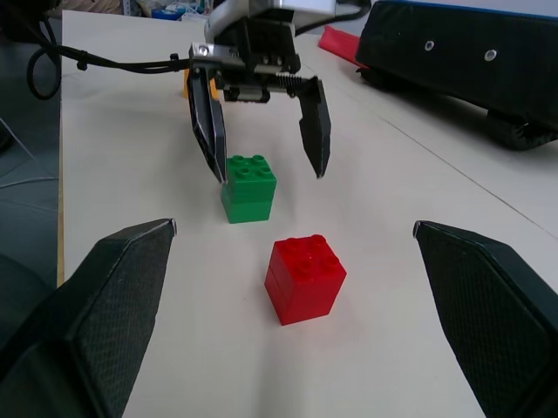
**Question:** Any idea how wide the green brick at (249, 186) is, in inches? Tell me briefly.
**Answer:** The width across the green brick at (249, 186) works out to 1.3 inches.

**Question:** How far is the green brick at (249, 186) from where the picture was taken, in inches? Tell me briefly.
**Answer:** The depth of the green brick at (249, 186) is 9.1 inches.

